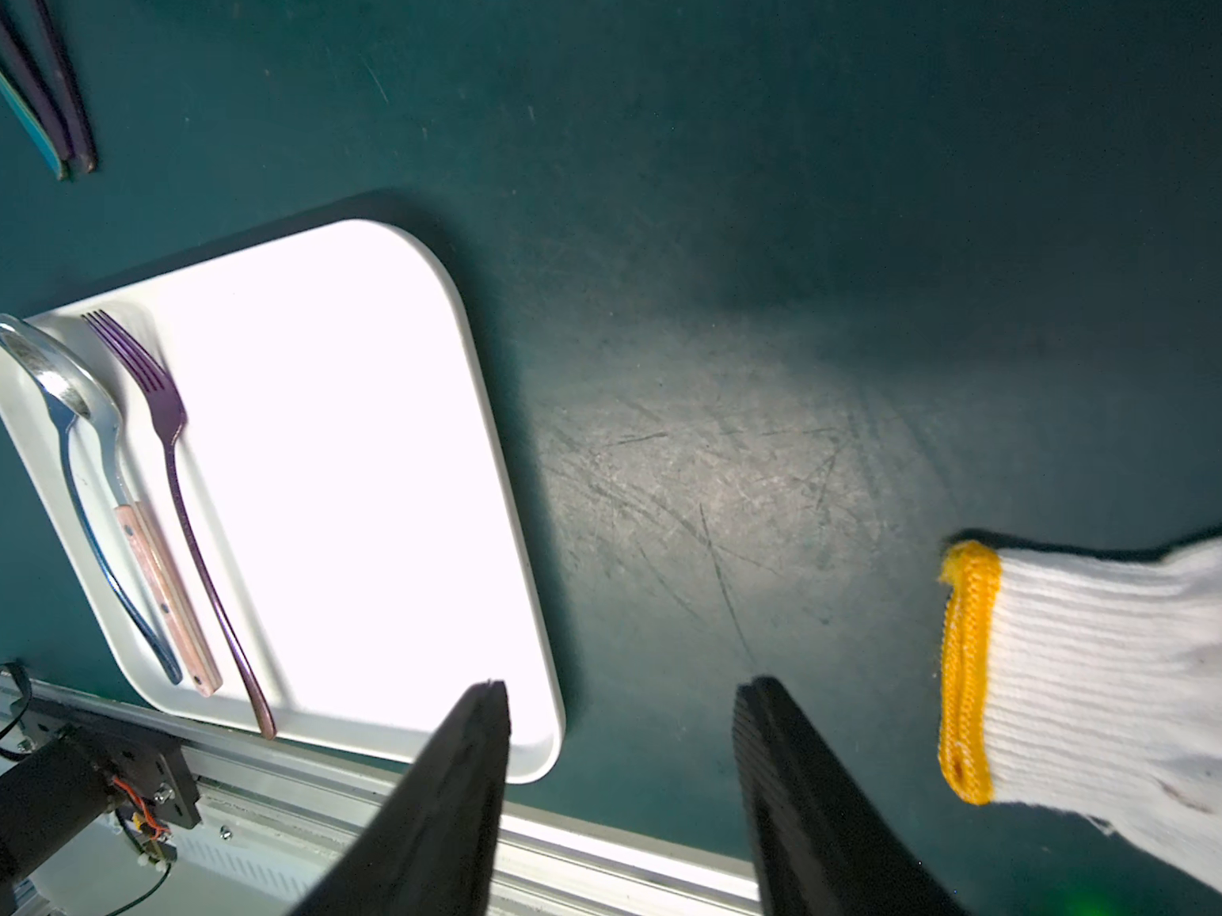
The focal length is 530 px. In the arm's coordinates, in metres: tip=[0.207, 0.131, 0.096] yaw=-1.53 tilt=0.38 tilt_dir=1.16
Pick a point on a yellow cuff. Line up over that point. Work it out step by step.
Yellow cuff: at (972, 566)
Spot straight below the gripper: (718, 515)
Gap right in the image ≈ 0.071 m
Gap up in the image ≈ 0.000 m
Image right, in the arm's axes = (cos(yaw), sin(yaw)) = (cos(-1.53), sin(-1.53)) = (0.041, -0.999)
Image up, in the arm's axes = (-sin(yaw), cos(yaw)) = (0.999, 0.041)
Move = gap right * image right + gap up * image up = 0.071 * (0.041, -0.999) + 0.000 * (0.999, 0.041) = (0.003, -0.071) m
Target = tip + move = (0.207, 0.131) + (0.003, -0.071) = (0.210, 0.060) m
Distance to move = sqrt(0.003^2 + (-0.071)^2) = 0.071 m
Already lined up (within 0.02 m)? 0.071 >= 0.02, so no
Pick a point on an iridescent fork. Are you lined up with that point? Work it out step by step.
Iridescent fork: at (165, 404)
Spot straight below the gripper: (718, 515)
Gap right in the image ≈ -0.256 m
Gap up in the image ≈ 0.013 m
Image right, in the arm's axes = (cos(yaw), sin(yaw)) = (cos(-1.53), sin(-1.53)) = (0.041, -0.999)
Image up, in the arm's axes = (-sin(yaw), cos(yaw)) = (0.999, 0.041)
Move = gap right * image right + gap up * image up = -0.256 * (0.041, -0.999) + 0.013 * (0.999, 0.041) = (0.002, 0.256) m
Target = tip + move = (0.207, 0.131) + (0.002, 0.256) = (0.209, 0.387) m
Distance to move = sqrt(0.002^2 + 0.256^2) = 0.256 m
Lined up (within 0.02 m)? 0.256 >= 0.02, so no
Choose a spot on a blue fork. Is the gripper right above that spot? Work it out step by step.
Blue fork: at (65, 417)
Spot straight below the gripper: (718, 515)
Gap right in the image ≈ -0.344 m
Gap up in the image ≈ -0.003 m
Image right, in the arm's axes = (cos(yaw), sin(yaw)) = (cos(-1.53), sin(-1.53)) = (0.041, -0.999)
Image up, in the arm's axes = (-sin(yaw), cos(yaw)) = (0.999, 0.041)
Move = gap right * image right + gap up * image up = -0.344 * (0.041, -0.999) + (-0.003) * (0.999, 0.041) = (-0.017, 0.344) m
Target = tip + move = (0.207, 0.131) + (-0.017, 0.344) = (0.190, 0.475) m
Distance to move = sqrt((-0.017)^2 + 0.344^2) = 0.344 m
Lined up (within 0.02 m)? 0.344 >= 0.02, so no
